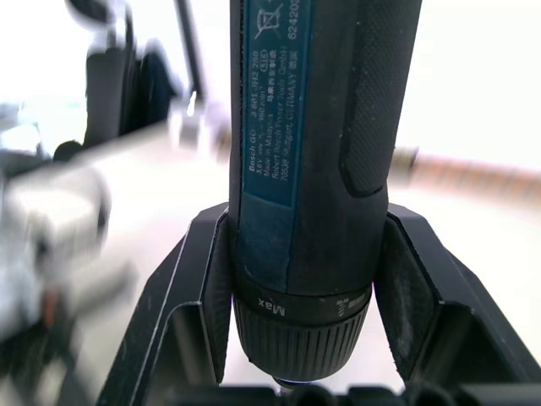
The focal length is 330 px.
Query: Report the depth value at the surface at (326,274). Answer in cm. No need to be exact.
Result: 7 cm.
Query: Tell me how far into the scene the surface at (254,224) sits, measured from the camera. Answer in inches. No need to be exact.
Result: 3 in.
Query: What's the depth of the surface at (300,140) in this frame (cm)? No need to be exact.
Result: 6 cm.
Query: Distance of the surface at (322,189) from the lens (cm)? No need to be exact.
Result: 6 cm.
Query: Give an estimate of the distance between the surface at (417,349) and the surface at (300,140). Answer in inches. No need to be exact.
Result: 2 in.
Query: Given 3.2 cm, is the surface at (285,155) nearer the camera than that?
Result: No.
